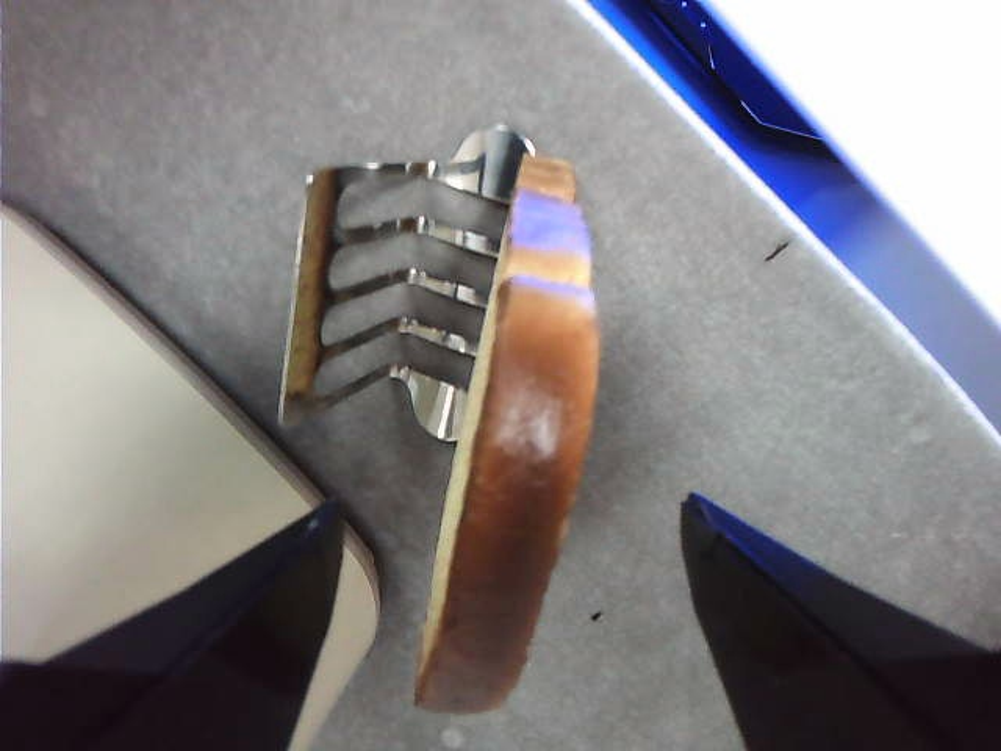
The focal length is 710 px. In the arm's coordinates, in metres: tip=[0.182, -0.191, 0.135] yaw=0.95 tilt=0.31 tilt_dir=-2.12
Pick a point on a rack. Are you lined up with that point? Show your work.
Rack: pixel (307, 298)
Spot straight below the gripper: (511, 520)
Offset right in the picture ≈ -0.088 m
Offset up in the picture ≈ 0.017 m
Picture right, in the arm's axes = (cos(yaw), sin(yaw)) = (cos(0.95), sin(0.95)) = (0.582, 0.813)
Picture up, in the arm's axes = (-sin(yaw), cos(yaw)) = (-0.813, 0.582)
Move = offset right × picture right + offset up × picture up = -0.088 × (0.582, 0.813) + 0.017 × (-0.813, 0.582) = (-0.065, -0.062) m
Target = tip + move = (0.182, -0.191) + (-0.065, -0.062) = (0.117, -0.253) m
Length of the move = √((-0.065)² + (-0.062)²) = 0.090 m
Lined up (within 0.02 m)? 0.090 ≥ 0.02, so no
